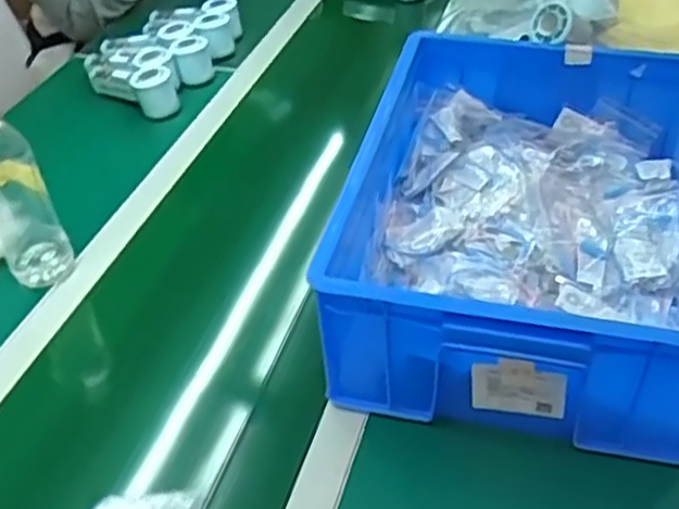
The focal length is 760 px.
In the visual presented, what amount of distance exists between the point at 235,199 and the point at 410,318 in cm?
133.8

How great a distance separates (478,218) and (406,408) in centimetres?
22.1

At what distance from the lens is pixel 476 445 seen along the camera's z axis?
27.60 inches

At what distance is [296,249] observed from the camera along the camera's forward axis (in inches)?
55.95

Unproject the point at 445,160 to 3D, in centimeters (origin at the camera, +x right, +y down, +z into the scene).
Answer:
(12.0, -10.7, 85.6)

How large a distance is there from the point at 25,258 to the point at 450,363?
19.65 inches

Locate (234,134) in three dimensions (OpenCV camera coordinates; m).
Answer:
(-0.238, -0.275, 1.754)

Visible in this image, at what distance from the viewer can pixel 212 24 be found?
3.977ft

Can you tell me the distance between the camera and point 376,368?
0.676 m

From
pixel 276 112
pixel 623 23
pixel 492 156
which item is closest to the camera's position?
pixel 492 156

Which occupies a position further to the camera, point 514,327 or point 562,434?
point 562,434

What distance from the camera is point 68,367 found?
961mm

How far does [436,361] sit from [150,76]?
68.1 cm

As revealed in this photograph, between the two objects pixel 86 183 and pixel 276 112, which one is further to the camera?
pixel 276 112

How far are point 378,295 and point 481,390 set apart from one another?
0.143 meters

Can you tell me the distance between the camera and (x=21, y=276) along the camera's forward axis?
86.9 centimetres

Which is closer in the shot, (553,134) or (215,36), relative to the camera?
(553,134)

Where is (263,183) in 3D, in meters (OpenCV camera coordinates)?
(-0.182, -0.171, 1.858)

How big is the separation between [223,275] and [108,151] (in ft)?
2.223

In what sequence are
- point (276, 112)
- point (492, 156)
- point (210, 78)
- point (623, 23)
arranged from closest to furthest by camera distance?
point (492, 156) → point (623, 23) → point (210, 78) → point (276, 112)

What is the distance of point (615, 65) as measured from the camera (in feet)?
2.825

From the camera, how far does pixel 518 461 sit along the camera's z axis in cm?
69.6

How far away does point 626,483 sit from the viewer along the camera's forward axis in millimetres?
666
